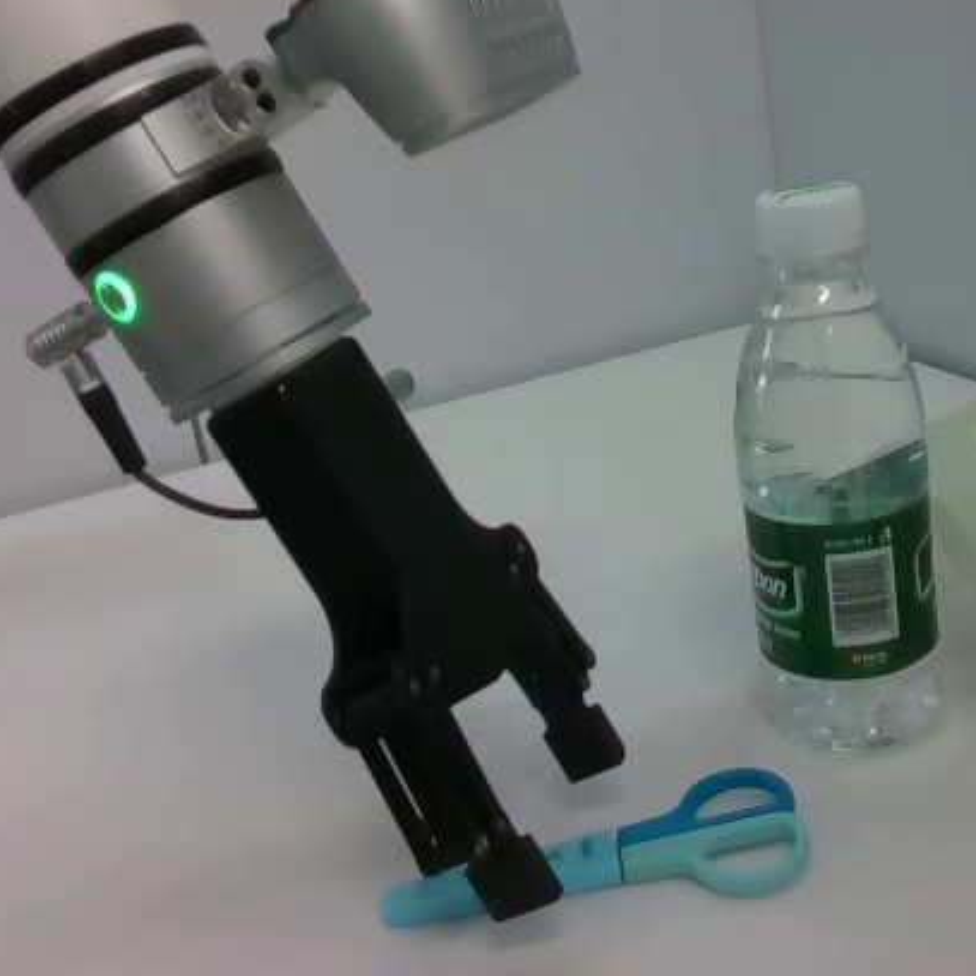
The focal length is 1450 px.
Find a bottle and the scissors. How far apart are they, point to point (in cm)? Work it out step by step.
Bottle: at (830, 406), depth ≈ 43.5 cm
Scissors: at (682, 842), depth ≈ 41.8 cm
Difference in the image plane ≈ 13.3 cm
Depth difference = 43.5 - 41.8 = 1.7 cm
Total distance = √(difference in the image plane² + depth difference²) = √(13.3² + 1.7²) = 13.4 cm
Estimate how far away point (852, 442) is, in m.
0.437
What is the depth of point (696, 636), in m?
0.558
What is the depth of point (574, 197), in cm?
90.9
